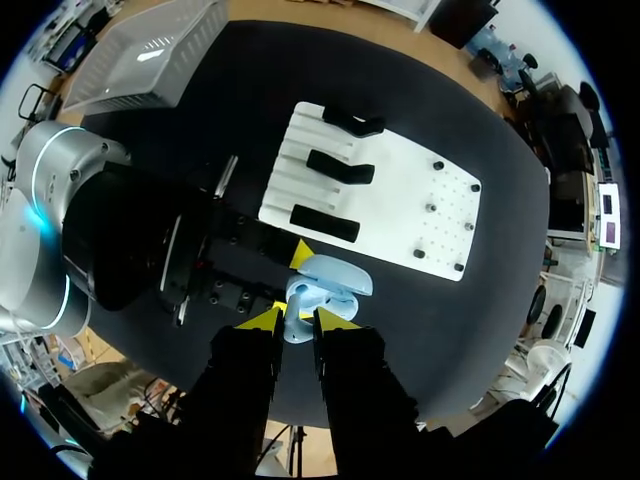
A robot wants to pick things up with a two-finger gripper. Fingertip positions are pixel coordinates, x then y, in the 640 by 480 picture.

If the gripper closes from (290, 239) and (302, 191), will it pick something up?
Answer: Yes

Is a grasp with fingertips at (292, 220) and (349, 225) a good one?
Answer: No

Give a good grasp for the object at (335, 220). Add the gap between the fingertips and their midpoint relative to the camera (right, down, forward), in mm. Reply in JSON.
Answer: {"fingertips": [[316, 241], [327, 204]], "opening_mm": 42, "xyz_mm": [16, -11, 228]}

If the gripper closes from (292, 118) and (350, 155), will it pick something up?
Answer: No

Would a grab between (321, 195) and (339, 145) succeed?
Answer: Yes

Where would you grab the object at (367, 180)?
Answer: [[331, 189], [341, 153]]

